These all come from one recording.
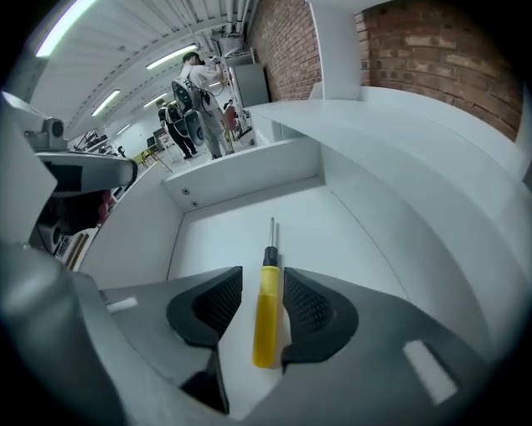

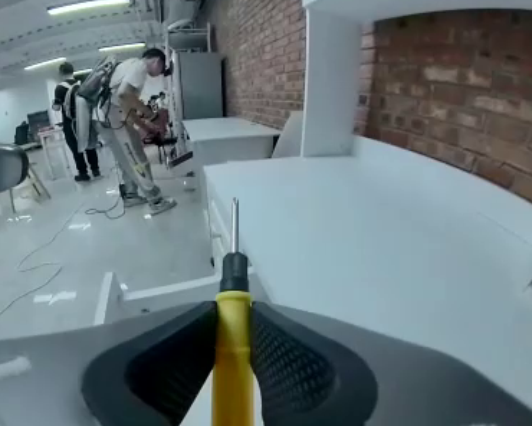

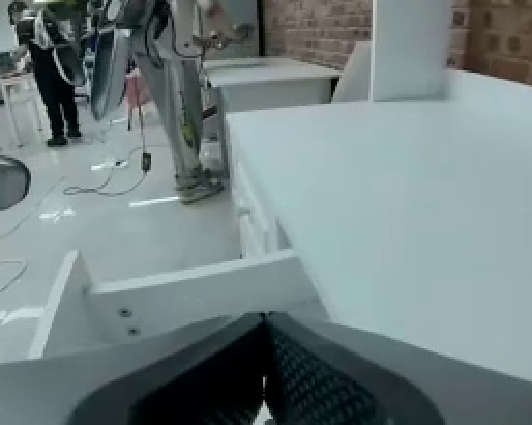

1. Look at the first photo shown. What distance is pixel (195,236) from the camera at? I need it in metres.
about 0.200 metres
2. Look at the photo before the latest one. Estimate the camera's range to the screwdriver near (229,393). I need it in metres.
about 0.092 metres
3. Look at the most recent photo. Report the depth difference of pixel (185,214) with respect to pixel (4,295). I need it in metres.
about 0.542 metres
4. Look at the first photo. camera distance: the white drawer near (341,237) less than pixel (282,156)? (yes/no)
yes
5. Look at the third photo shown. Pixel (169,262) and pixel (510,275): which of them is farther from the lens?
pixel (169,262)
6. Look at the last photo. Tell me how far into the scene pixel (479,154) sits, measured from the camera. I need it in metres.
about 0.412 metres
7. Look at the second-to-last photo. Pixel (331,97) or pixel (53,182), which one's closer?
pixel (331,97)
